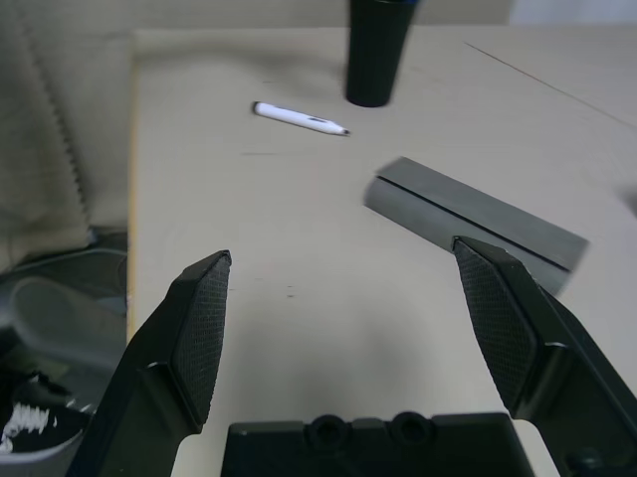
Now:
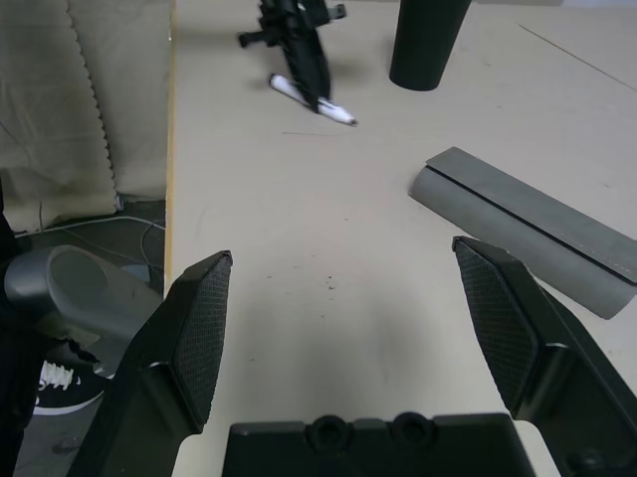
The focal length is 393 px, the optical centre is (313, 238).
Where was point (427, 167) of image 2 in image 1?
[379, 177]
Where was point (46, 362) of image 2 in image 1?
[19, 403]
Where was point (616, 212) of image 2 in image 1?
[558, 208]
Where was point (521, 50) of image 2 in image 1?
[468, 66]
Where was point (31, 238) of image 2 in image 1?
[2, 277]
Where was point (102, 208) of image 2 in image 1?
[73, 242]
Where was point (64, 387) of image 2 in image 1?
[39, 430]
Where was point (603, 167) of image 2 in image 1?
[545, 168]
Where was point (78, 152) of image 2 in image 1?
[47, 187]
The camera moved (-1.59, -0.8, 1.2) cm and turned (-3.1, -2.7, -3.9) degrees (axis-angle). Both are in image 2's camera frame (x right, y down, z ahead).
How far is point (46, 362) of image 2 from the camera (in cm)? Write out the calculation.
In image 1: (19, 403)
Lens distortion: small
Corrected for the turn = (19, 403) rotated by (3.1, 2.7, 3.9) degrees = (43, 355)
Disparity in y = 355 - 362 = -7 px, too small to triangulate
Depth by eye ~ 84.1 cm
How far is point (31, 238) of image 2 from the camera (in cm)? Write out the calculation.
In image 1: (2, 277)
Lens distortion: small
Corrected for the turn = (2, 277) rotated by (3.1, 2.7, 3.9) degrees = (31, 235)
Disparity in y = 235 - 238 = -3 px, too small to triangulate
Depth by eye ~ 114.5 cm
